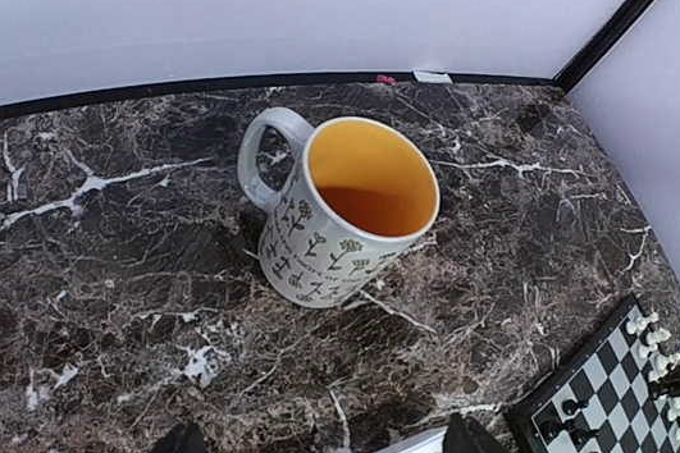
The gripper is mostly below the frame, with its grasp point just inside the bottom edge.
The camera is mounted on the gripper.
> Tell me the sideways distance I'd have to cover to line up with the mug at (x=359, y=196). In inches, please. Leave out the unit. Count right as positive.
+1
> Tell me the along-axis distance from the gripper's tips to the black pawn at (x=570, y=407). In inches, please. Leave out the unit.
7
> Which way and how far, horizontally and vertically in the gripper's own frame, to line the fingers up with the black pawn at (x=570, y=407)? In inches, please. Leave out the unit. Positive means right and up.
+9, -8
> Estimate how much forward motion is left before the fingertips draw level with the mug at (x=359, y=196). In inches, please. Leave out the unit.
9
